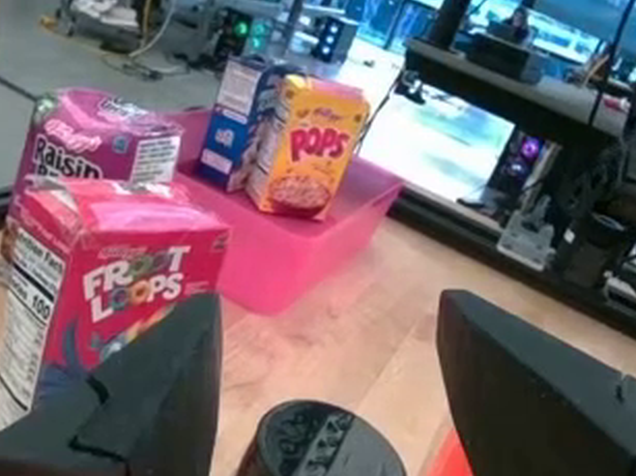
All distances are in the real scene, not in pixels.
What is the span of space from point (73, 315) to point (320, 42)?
182.90 inches

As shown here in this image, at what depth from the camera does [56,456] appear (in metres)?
0.057

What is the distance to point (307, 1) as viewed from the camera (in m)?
4.650

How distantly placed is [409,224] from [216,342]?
65.7 centimetres

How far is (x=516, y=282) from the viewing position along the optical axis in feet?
2.311

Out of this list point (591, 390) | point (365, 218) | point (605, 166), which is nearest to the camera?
point (591, 390)

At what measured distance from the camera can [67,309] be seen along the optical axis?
0.236 metres

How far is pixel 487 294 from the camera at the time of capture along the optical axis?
2.119 ft

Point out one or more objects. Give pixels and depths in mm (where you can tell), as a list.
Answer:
- dark can (315, 464)
- blue carton (247, 108): 601 mm
- pink tray (307, 232)
- pink Raisin carton (102, 145): 325 mm

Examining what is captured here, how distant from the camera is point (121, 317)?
0.256m

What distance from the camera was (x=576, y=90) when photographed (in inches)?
45.69

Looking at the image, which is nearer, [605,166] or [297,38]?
[605,166]

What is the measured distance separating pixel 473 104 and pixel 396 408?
888 mm

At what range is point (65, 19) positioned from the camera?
14.289ft

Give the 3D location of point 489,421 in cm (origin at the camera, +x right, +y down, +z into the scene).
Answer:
(2.2, 2.4, 9.0)

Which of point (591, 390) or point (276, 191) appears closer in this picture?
point (591, 390)

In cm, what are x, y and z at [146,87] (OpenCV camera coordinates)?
(-102.3, -89.2, 386.9)

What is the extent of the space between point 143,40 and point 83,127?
4.533 m
